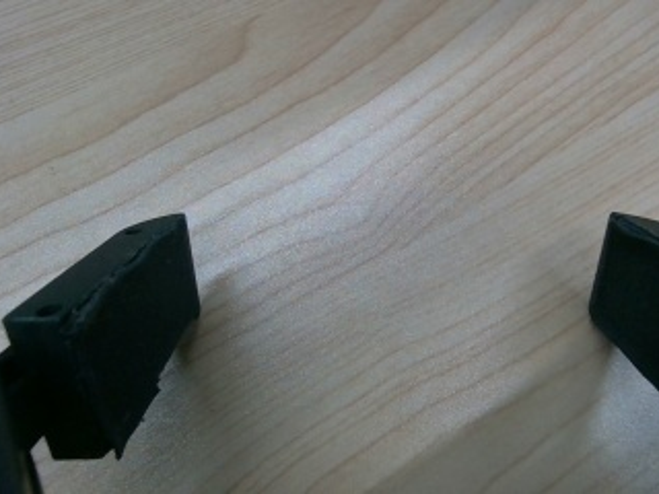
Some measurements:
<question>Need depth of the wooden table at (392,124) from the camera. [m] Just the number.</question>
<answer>0.124</answer>
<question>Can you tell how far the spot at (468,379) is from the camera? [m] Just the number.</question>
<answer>0.096</answer>
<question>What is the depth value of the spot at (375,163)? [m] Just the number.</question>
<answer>0.119</answer>
